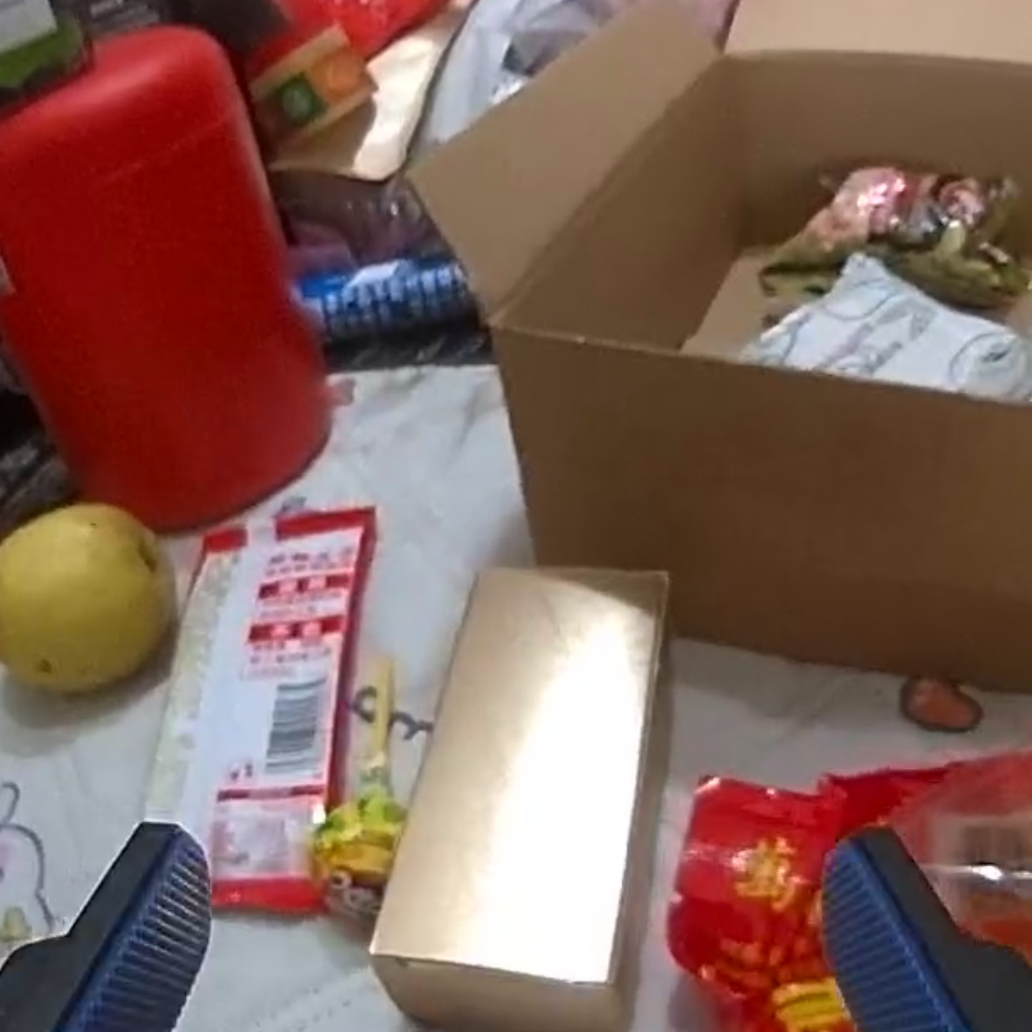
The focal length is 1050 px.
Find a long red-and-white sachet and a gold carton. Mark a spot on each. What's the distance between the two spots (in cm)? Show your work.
Long red-and-white sachet: pixel (275, 695), depth ≈ 26.3 cm
Gold carton: pixel (527, 795), depth ≈ 19.4 cm
Difference in the image plane ≈ 6.5 cm
Depth difference = 26.3 − 19.4 = 6.9 cm
Total distance = √(difference in the image plane² + depth difference²) = √(6.5² + 6.9²) = 9.5 cm
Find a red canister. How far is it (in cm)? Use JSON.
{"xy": [133, 271], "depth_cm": 28.1}
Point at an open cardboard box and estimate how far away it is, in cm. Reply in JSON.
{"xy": [995, 483], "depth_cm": 18.8}
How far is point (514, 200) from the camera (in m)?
0.242
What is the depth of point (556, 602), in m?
0.228
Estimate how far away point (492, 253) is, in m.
0.229
